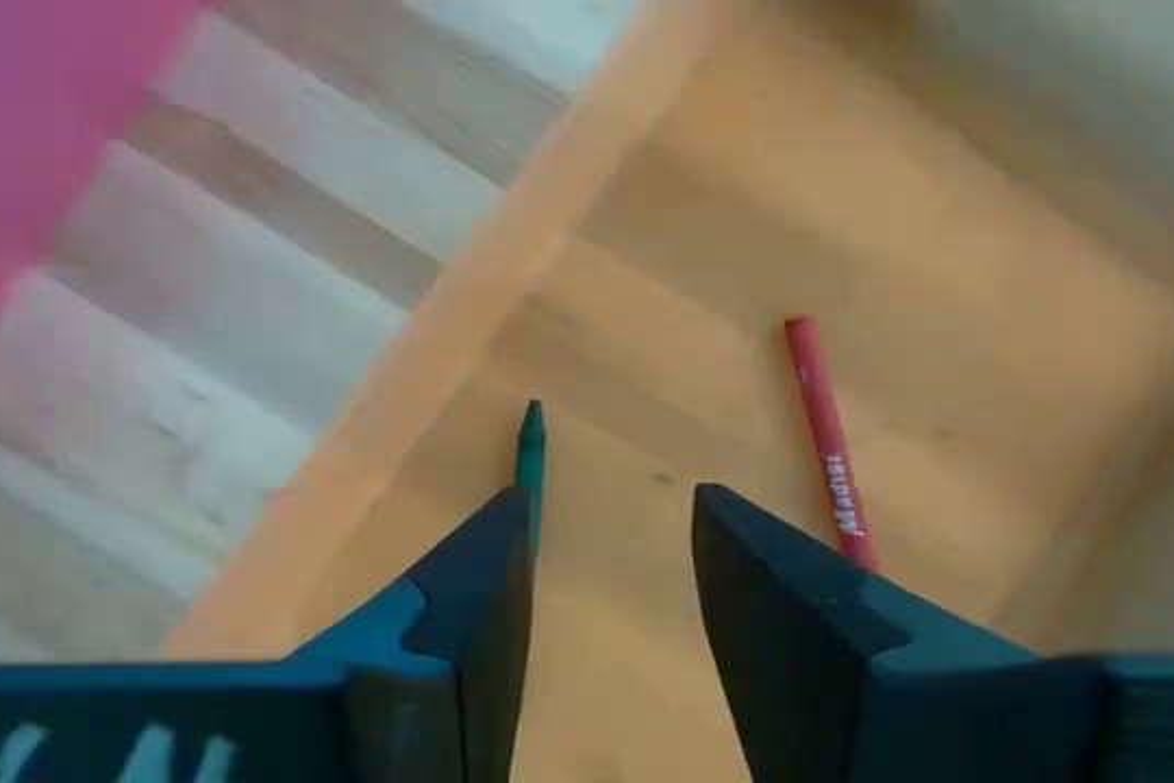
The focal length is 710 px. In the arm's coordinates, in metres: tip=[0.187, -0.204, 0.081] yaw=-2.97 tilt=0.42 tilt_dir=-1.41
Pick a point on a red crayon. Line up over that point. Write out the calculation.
Red crayon: at (825, 444)
Where the gripper would land: (591, 478)
Error right in the picture ≈ 0.066 m
Error up in the picture ≈ 0.010 m
Picture right, in the arm's axes = (cos(yaw), sin(yaw)) = (cos(-2.97), sin(-2.97)) = (-0.985, -0.171)
Picture up, in the arm's axes = (-sin(yaw), cos(yaw)) = (0.171, -0.985)
Move = error right × picture right + error up × picture up = 0.066 × (-0.985, -0.171) + 0.010 × (0.171, -0.985) = (-0.063, -0.021) m
Goal = tip + move = (0.187, -0.204) + (-0.063, -0.021) = (0.124, -0.225) m
Length of the move = √((-0.063)² + (-0.021)²) = 0.066 m
Lined up to begin with (within 0.02 m)? 0.066 ≥ 0.02, so no
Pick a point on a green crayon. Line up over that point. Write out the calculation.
Green crayon: at (535, 444)
Where the gripper would land: (591, 478)
Error right in the picture ≈ -0.016 m
Error up in the picture ≈ 0.010 m
Picture right, in the arm's axes = (cos(yaw), sin(yaw)) = (cos(-2.97), sin(-2.97)) = (-0.985, -0.171)
Picture up, in the arm's axes = (-sin(yaw), cos(yaw)) = (0.171, -0.985)
Move = error right × picture right + error up × picture up = -0.016 × (-0.985, -0.171) + 0.010 × (0.171, -0.985) = (0.017, -0.007) m
Goal = tip + move = (0.187, -0.204) + (0.017, -0.007) = (0.204, -0.211) m
Length of the move = √(0.017² + (-0.007)²) = 0.018 m
Lined up to begin with (within 0.02 m)? 0.018 < 0.02, so yes
